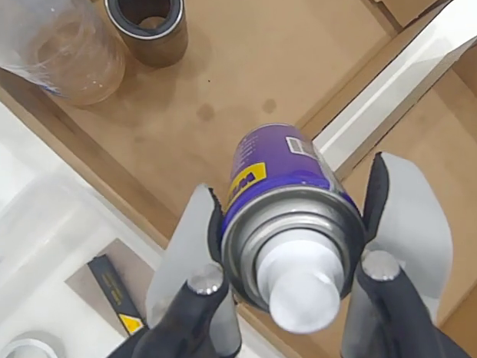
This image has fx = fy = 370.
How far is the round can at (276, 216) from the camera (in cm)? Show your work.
True span: about 3.7 cm
Opposite edges: (224, 216), (360, 216)
Span in pixels = 360 - 224 = 136 px
Depth = focal length * true span / span in pixels = 370 * 3.7 / 136 = 10.1 cm
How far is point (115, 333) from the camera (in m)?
0.31
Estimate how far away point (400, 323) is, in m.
0.08
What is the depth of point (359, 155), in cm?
30.4
